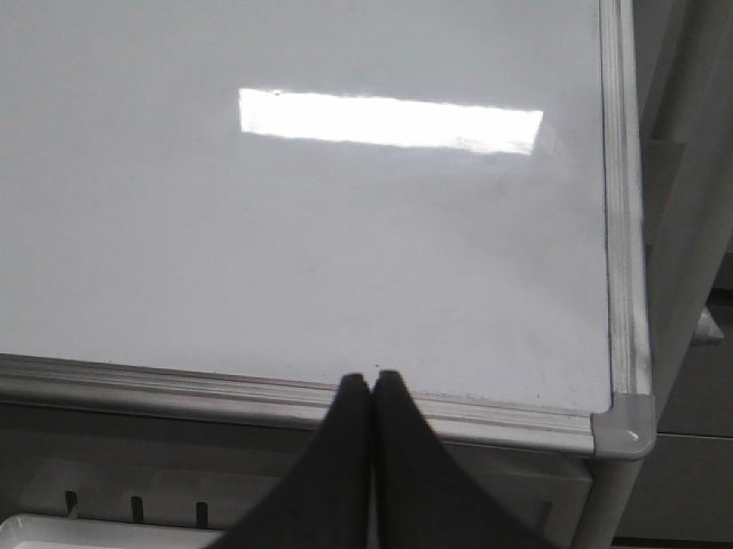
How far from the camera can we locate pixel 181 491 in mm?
342

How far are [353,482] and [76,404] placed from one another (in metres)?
0.230

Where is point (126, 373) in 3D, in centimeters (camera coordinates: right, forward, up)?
(-11.4, 26.4, -5.2)

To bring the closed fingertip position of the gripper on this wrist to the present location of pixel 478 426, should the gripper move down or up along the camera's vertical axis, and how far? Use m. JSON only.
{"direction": "down", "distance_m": 0.045}

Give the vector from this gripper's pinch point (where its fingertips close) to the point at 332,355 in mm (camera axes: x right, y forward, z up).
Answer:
(-19, 155, -13)

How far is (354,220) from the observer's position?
292 millimetres

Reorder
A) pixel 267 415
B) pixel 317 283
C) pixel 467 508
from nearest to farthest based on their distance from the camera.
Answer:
pixel 467 508 < pixel 267 415 < pixel 317 283

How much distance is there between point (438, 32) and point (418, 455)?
29.4cm

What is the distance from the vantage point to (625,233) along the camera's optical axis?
0.972 ft

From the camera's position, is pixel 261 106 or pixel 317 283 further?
pixel 261 106

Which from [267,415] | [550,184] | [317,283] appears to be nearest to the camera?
[267,415]

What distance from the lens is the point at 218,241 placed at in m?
0.284

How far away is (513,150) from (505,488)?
0.595ft

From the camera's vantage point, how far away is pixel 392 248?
28.9 centimetres

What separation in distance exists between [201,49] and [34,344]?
0.175 m

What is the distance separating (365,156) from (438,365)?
0.385 feet

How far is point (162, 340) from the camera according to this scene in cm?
27.0

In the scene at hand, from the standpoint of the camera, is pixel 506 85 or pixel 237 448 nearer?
pixel 237 448

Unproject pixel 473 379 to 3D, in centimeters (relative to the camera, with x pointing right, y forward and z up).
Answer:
(5.0, 27.2, -5.6)

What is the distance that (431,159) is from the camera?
304 mm

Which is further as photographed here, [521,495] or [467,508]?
[521,495]

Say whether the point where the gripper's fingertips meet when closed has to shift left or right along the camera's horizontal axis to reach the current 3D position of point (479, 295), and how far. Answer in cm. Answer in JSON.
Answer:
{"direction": "right", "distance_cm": 5.4}

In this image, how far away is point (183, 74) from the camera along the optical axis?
30.8 cm

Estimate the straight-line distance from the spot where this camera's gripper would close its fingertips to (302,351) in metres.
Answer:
0.159

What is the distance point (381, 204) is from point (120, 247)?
0.133 meters

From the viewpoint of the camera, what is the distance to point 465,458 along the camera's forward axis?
280 millimetres

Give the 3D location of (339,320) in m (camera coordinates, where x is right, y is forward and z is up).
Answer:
(-0.016, 0.277, -0.029)
